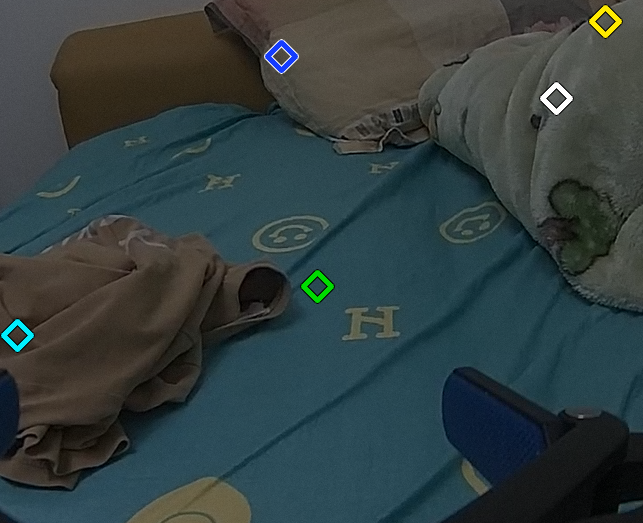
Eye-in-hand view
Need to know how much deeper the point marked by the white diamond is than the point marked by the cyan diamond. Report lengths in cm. 13.8
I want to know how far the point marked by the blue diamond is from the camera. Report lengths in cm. 93.1
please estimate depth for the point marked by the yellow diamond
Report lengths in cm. 47.8
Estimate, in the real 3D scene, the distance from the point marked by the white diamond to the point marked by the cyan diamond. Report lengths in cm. 42.5
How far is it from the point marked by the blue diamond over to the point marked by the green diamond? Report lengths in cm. 51.4
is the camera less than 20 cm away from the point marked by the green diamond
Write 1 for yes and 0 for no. 0
